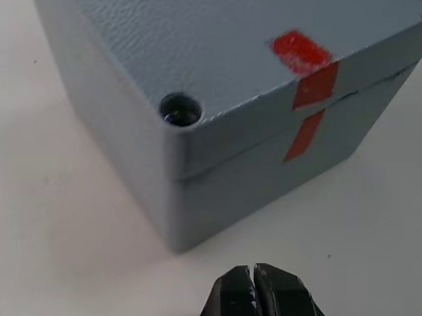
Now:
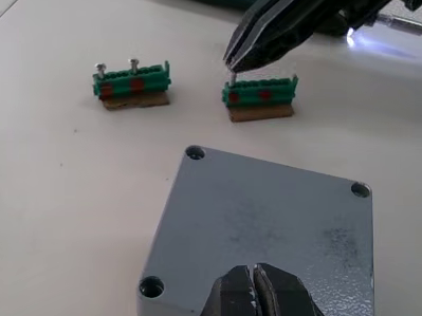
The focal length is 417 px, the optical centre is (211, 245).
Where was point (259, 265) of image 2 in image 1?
on the gripper
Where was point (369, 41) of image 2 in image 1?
out of view
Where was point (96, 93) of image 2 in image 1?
out of view
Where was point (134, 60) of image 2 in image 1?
out of view
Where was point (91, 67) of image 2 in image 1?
out of view
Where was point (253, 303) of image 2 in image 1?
on the gripper
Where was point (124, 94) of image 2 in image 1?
out of view
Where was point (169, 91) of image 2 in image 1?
out of view
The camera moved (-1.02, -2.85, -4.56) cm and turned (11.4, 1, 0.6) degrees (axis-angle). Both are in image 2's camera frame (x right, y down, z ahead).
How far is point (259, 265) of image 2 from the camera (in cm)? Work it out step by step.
In image 1: it moves with the camera, so can't triangulate
Depth ≈ 9.7 cm
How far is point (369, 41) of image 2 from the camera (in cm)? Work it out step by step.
In image 1: out of view, so can't triangulate
Depth ≈ 30.9 cm
